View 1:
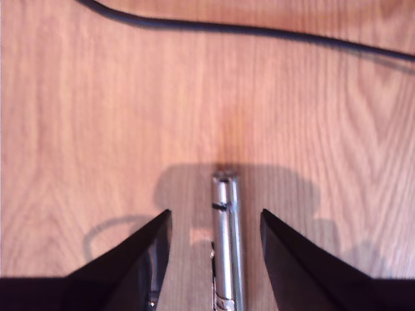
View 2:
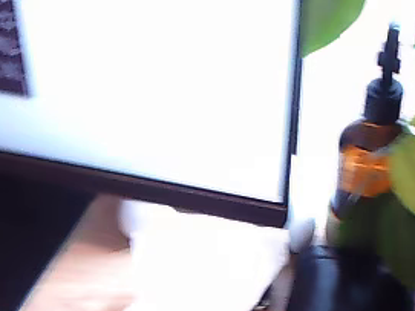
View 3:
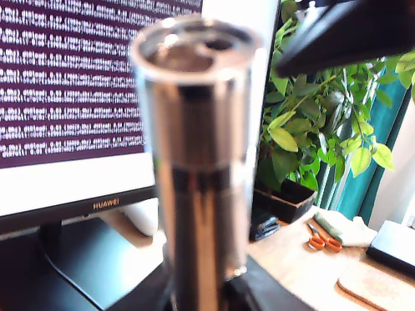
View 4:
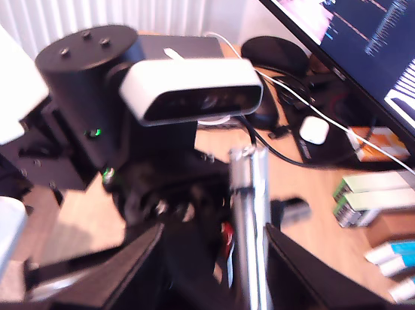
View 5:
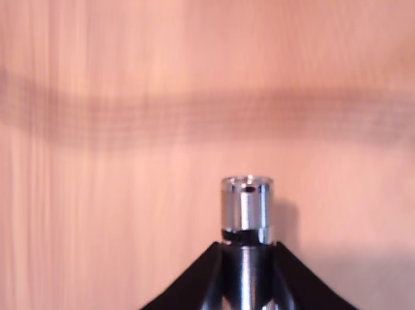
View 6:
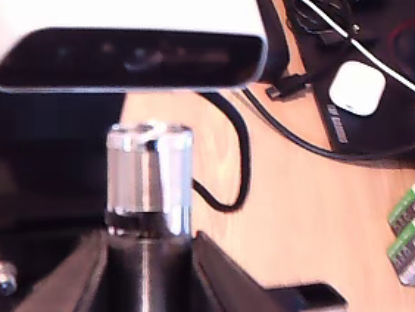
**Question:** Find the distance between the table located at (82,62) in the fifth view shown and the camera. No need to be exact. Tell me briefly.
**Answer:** It's about 18 cm away.

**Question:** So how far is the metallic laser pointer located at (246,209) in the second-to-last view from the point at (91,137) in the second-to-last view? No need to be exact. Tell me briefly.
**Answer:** I'd say 9 cm.

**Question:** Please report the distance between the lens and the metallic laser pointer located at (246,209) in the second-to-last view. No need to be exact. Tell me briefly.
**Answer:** 11 cm.

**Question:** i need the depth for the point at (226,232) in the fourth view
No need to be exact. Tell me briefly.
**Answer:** About 18 cm from the camera.

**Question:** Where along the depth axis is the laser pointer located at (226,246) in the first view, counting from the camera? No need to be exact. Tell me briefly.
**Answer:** Approximately 16 cm.

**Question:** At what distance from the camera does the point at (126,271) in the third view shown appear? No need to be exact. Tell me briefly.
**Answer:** I'd estimate 47 cm.

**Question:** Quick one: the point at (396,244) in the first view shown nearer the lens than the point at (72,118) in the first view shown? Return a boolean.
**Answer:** false

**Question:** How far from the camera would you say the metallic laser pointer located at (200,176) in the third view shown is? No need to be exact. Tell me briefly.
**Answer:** Estimated at 7 cm.

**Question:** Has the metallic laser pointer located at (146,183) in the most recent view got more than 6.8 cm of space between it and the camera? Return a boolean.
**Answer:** true

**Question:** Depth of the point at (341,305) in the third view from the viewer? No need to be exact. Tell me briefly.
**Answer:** Roughly 50 cm.

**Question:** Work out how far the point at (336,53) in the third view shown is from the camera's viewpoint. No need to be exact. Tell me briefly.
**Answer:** Approximately 26 cm.

